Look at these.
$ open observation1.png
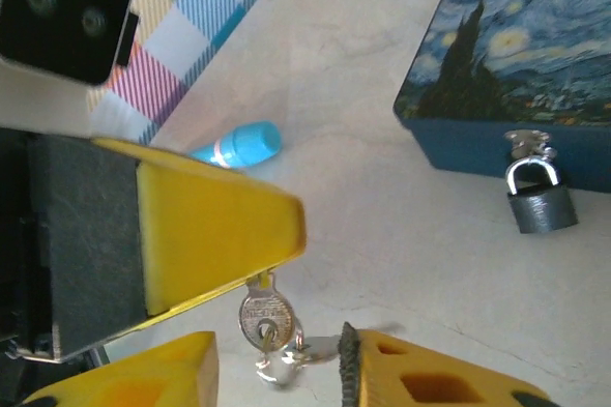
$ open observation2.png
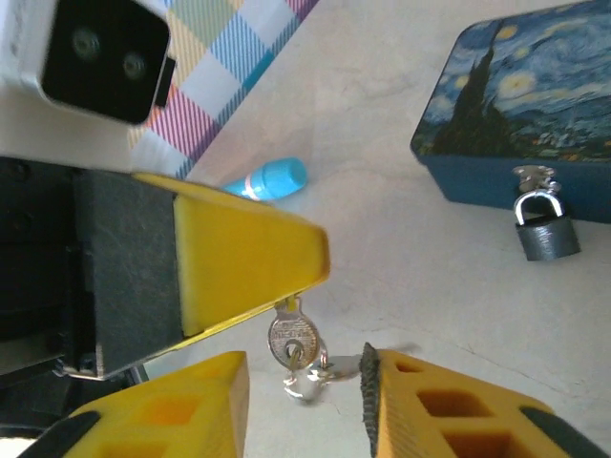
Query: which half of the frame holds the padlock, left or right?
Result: right
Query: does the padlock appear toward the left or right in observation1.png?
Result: right
